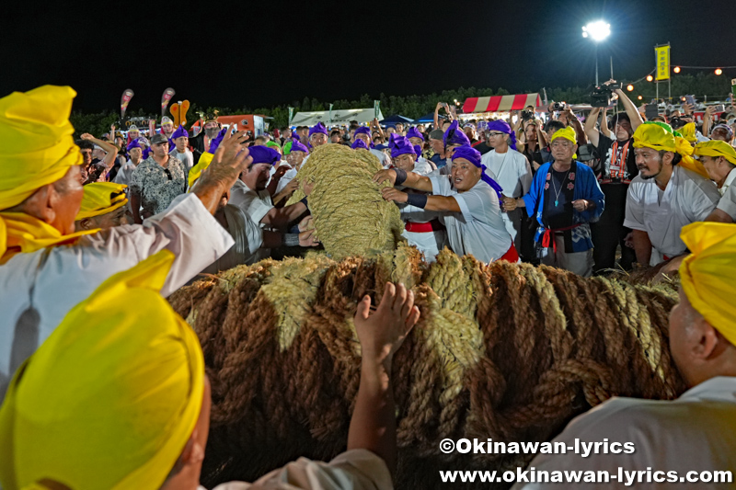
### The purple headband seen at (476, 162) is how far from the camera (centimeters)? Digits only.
325.4

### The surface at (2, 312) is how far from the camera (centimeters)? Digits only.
147.1

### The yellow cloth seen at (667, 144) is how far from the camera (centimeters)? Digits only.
335.9

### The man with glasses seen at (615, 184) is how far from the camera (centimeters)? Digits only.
431.1

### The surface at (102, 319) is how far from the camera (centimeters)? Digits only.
123.5

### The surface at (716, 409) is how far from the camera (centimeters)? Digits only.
134.0

